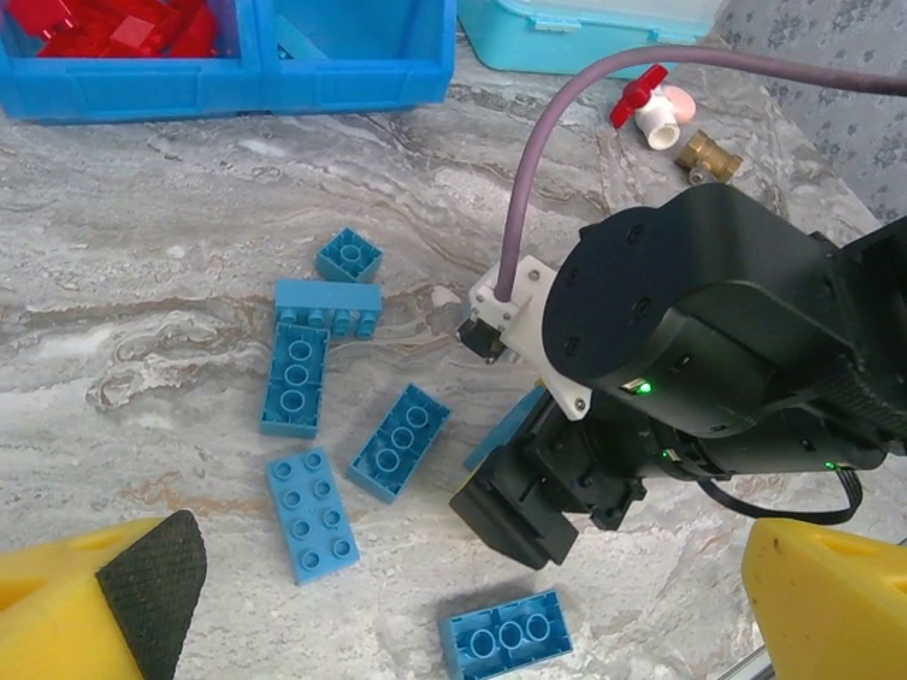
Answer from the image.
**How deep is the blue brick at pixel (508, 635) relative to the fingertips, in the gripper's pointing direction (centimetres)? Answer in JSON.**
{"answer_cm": 12.8}

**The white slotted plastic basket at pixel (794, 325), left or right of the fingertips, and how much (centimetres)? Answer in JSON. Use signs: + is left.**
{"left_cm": null}

